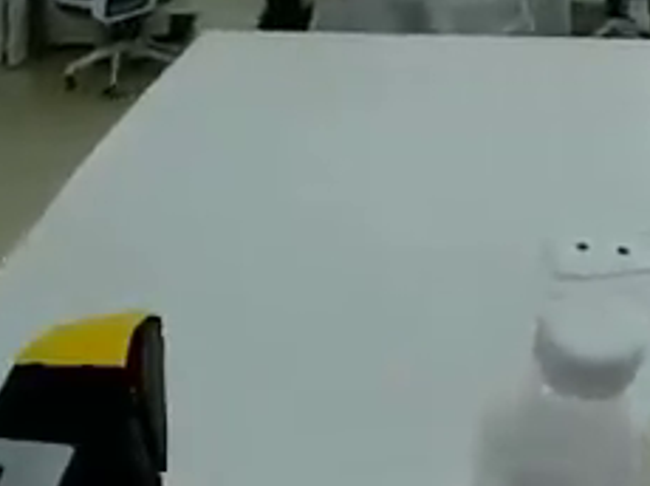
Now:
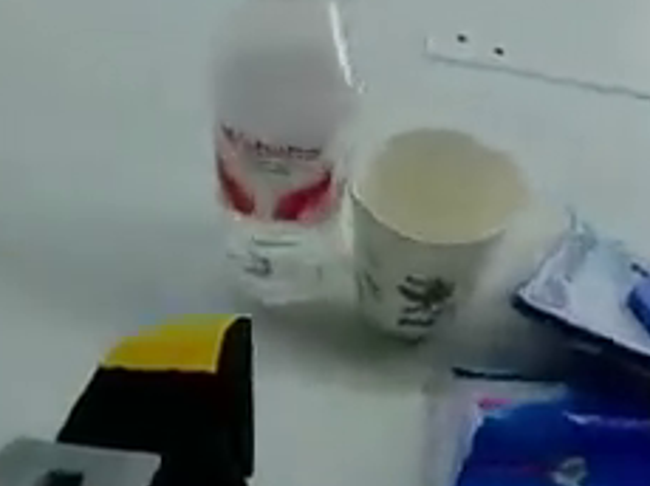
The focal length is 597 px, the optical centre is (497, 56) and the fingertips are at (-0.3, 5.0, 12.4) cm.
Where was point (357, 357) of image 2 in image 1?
out of view
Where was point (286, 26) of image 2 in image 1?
[592, 432]
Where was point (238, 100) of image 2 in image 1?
out of view
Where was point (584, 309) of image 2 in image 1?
out of view
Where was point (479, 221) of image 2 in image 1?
out of view
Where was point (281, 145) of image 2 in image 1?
out of view
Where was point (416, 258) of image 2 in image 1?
out of view
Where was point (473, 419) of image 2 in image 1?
out of view
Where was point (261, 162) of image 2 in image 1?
out of view
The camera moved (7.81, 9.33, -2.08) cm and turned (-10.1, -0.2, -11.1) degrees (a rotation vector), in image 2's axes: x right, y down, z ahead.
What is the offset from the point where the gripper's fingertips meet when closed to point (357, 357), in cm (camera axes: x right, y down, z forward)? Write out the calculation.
In image 1: out of view, so can't triangulate
Depth ≈ 23.6 cm
Right of the camera ≈ -6.2 cm
Down from the camera ≈ 13.4 cm
From the fingertips = (right, down, depth) − fingertips = (-6.2, 13.4, 23.6) − (-0.3, 5.0, 12.4) = (-5.9, 8.4, 11.2) cm
Is that point where the fingertips would close? no
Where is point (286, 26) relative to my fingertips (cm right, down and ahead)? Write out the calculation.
In image 1: (592, 432)
Lens distortion: too large to triangulate
Depth ≈ 18.8 cm
Right of the camera ≈ -7.0 cm
Down from the camera ≈ -1.0 cm
From the fingertips = (right, down, depth) − fingertips = (-7.0, -1.0, 18.8) − (-0.3, 5.0, 12.4) = (-6.7, -6.0, 6.4) cm
Is that point where the fingertips would close? no
